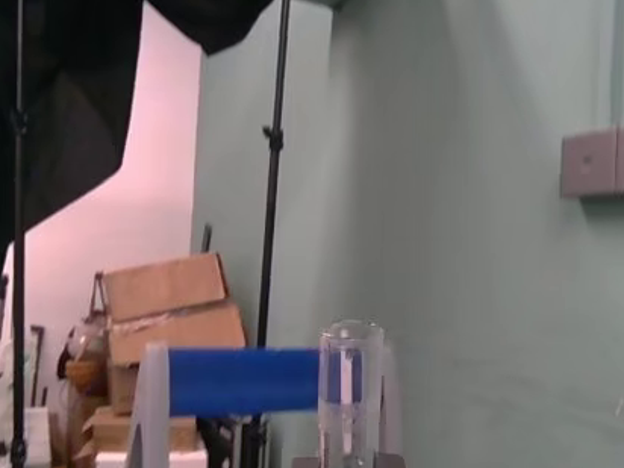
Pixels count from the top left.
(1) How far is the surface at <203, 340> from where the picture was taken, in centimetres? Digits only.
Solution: 178.9
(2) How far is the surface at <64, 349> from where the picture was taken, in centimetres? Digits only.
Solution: 224.5
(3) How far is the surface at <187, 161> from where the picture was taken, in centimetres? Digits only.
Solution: 268.8
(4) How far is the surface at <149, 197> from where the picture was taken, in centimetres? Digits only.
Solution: 262.0
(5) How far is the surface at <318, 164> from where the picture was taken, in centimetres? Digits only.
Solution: 162.2
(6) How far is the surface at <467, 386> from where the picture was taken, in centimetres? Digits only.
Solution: 103.7
